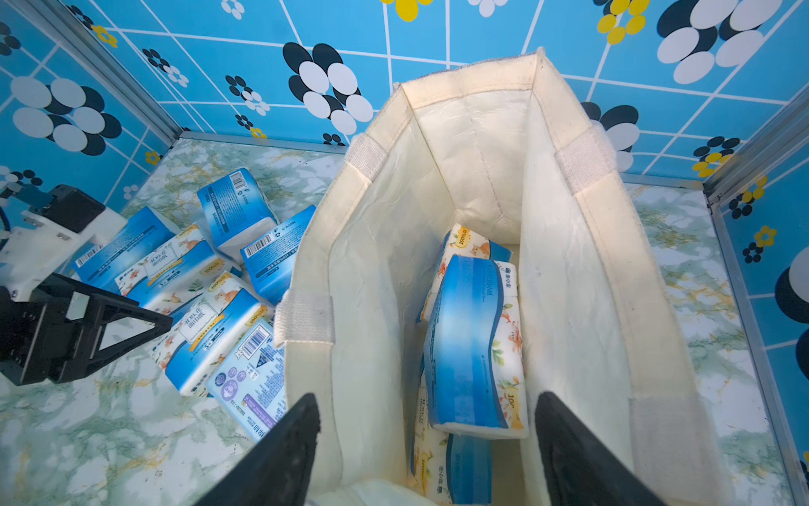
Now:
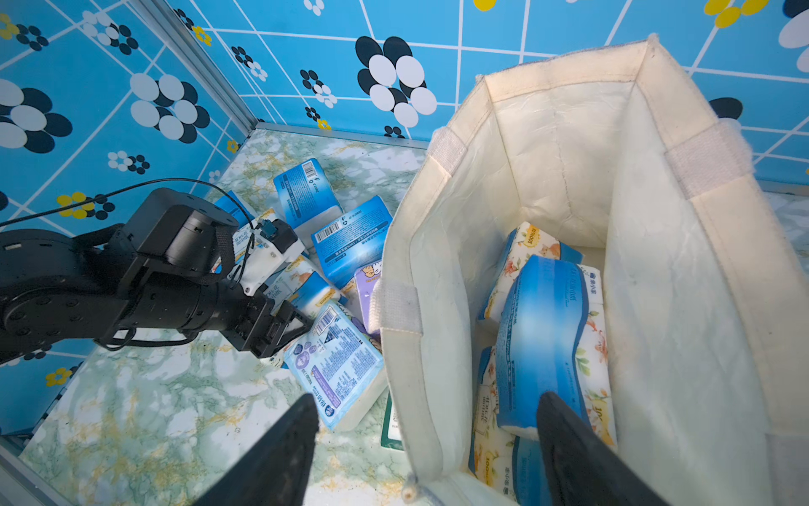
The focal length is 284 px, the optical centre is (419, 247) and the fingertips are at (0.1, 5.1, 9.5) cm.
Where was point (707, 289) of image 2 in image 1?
[590, 274]
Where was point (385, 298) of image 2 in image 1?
[292, 309]
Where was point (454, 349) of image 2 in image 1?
[374, 355]
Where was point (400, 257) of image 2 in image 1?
[316, 266]
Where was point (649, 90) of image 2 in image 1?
[542, 98]
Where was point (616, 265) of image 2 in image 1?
[526, 258]
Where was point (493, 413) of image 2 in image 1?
[426, 414]
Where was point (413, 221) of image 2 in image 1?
[331, 228]
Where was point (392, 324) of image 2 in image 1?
[298, 336]
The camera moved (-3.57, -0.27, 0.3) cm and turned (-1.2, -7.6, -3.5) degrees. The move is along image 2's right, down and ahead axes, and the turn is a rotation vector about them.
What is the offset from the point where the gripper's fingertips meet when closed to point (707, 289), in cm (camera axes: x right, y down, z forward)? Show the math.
Same point in image 1: (590, 274)
Lens distortion: small
Without the rotation = (590, 274) rotated by (1.2, 7.6, 3.5) degrees = (644, 283)
Shift in x = 644 - 707 = -63 px
Pixels from centre = 644 - 419 = 225 px
Depth = (focal length * move right - pixels from centre * move ahead) / shift = (284 * (-3.57) - 225 * 0.3) / (-63) = (-1013.88 - 67.5) / (-63) = -1081.38 / (-63) = 17.2 cm
Right of the camera = (x - centre x) * depth / focal length = (707 - 419) * 17.2 / 284 = 17.4 cm
Down from the camera = (y - centre y) * depth / focal length = (289 - 247) * 17.2 / 284 = 2.5 cm
From the fingertips = (right, down, depth) - fingertips = (17.4, 2.5, 17.2) - (0.1, 5.1, 9.5) = (17.3, -2.6, 7.7) cm
Between the fingers? no
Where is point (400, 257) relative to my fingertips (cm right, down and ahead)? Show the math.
Same point in image 1: (316, 266)
Lens distortion: small
Without the rotation = (316, 266) rotated by (1.2, 7.6, 3.5) degrees = (356, 254)
Shift in x = 356 - 400 = -44 px
Pixels from centre = 356 - 419 = -63 px
Depth = (focal length * move right - pixels from centre * move ahead) / shift = (284 * (-3.57) - (-63) * 0.3) / (-44) = (-1013.88 - (-18.9)) / (-44) = -994.98 / (-44) = 22.6 cm
Right of the camera = (x - centre x) * depth / focal length = (400 - 419) * 22.6 / 284 = -1.5 cm
Down from the camera = (y - centre y) * depth / focal length = (257 - 247) * 22.6 / 284 = 0.8 cm
From the fingertips = (right, down, depth) - fingertips = (-1.5, 0.8, 22.6) - (0.1, 5.1, 9.5) = (-1.6, -4.3, 13.1) cm
Between the fingers? no
